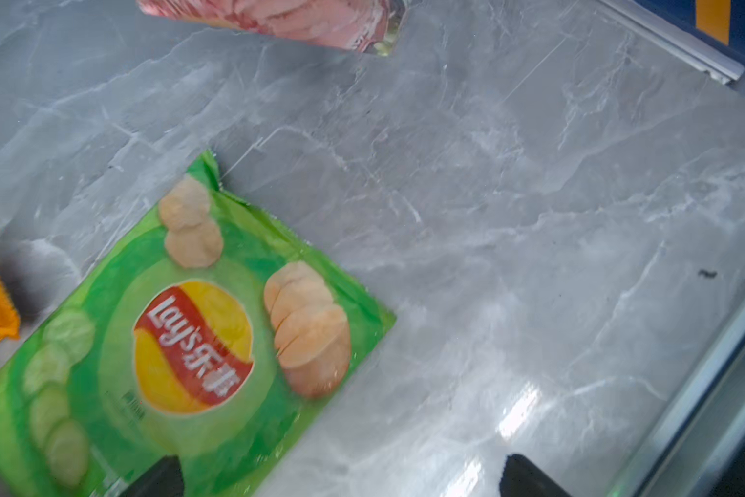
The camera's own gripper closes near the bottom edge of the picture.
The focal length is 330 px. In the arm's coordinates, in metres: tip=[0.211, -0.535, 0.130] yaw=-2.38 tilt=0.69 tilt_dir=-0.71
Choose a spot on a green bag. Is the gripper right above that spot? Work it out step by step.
Green bag: pixel (193, 357)
Where the gripper would land: (353, 418)
Error right in the image ≈ -0.098 m
Error up in the image ≈ 0.035 m
Image right, in the arm's axes = (cos(yaw), sin(yaw)) = (cos(-2.38), sin(-2.38)) = (-0.724, -0.690)
Image up, in the arm's axes = (-sin(yaw), cos(yaw)) = (0.690, -0.724)
Move = error right × image right + error up × image up = -0.098 × (-0.724, -0.690) + 0.035 × (0.690, -0.724) = (0.095, 0.042) m
New position = tip + move = (0.211, -0.535) + (0.095, 0.042) = (0.306, -0.493) m
Distance to move = √(0.095² + 0.042²) = 0.104 m
Lined up (within 0.02 m)? 0.104 ≥ 0.02, so no
